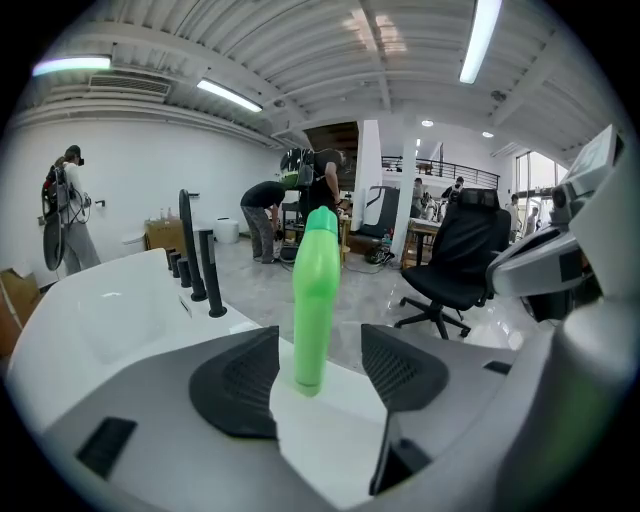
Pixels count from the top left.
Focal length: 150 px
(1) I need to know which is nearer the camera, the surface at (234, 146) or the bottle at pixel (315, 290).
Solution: bottle at pixel (315, 290)
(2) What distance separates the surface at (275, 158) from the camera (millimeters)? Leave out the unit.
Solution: 3883
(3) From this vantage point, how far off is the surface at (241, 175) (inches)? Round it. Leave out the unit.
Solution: 125
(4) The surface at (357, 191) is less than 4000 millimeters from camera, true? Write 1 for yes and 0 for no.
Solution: 1
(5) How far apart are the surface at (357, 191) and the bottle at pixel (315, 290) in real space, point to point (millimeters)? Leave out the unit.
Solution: 2947
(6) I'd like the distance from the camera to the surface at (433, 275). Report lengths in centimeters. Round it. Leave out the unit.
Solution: 93
